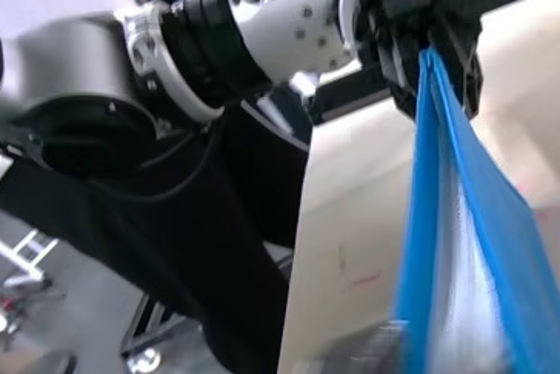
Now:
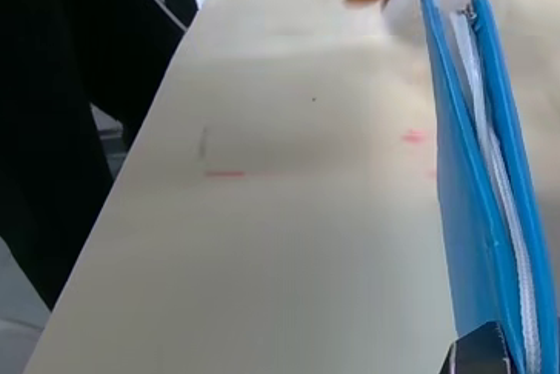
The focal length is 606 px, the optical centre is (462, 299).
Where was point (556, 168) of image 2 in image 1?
out of view
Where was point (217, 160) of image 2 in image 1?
[356, 269]
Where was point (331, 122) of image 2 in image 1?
hidden
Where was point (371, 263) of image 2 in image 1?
hidden
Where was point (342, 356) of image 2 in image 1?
out of view
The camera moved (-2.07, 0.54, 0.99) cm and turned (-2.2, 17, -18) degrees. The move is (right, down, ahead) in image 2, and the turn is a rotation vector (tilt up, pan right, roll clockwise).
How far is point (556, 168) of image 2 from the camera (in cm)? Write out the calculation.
In image 1: out of view, so can't triangulate
Depth by eye ≈ 23.8 cm
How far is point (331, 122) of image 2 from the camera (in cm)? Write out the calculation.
In image 1: hidden, so can't triangulate
Depth by eye ≈ 27.4 cm
